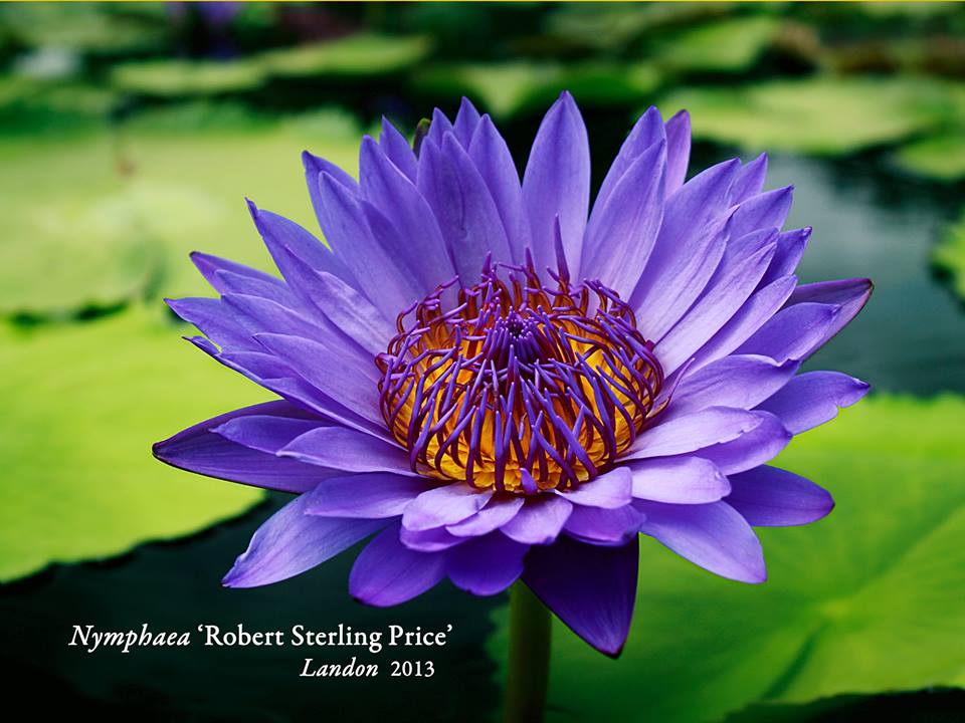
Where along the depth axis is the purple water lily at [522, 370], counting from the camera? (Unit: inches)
12.8 in, roughly.
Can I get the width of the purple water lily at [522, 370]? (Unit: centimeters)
I'd say 16.3 cm.
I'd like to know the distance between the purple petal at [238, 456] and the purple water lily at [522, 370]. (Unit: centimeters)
Just about 6.9 cm.
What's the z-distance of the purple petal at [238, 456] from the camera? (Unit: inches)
Depth: 12.0 in.
